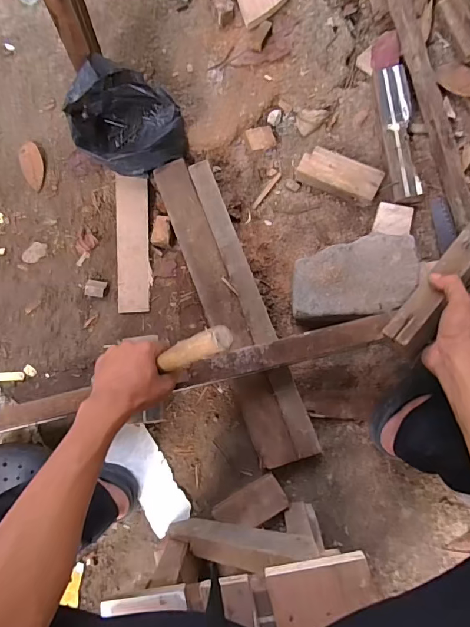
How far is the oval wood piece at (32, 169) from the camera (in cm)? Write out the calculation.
Opposite edges: (27, 141), (39, 191)
Actual span: about 10.1 cm
Span in pixels = sqrt((39 - 27)^2 + (191 - 141)^2) = 51 px
Focal length: about 410 px
Depth = focal length * actual span / span in pixels = 410 * 10.1 / 51 = 81.2 cm
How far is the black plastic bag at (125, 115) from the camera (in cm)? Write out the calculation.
Opposite edges: (72, 81), (185, 156)
Actual span: about 24.5 cm
Span in pixels = sqrt((185 - 72)^2 + (156 - 81)^2) = 136 px
Depth = focal length * actual span / span in pixels = 410 * 24.5 / 136 = 73.9 cm
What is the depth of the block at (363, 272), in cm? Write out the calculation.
Opposite edges: (292, 290), (420, 265)
Actual span: about 22.1 cm
Span in pixels = sqrt((420 - 292)^2 + (290 - 265)^2) = 130 px
Depth = focal length * actual span / span in pixels = 410 * 22.1 / 130 = 69.7 cm
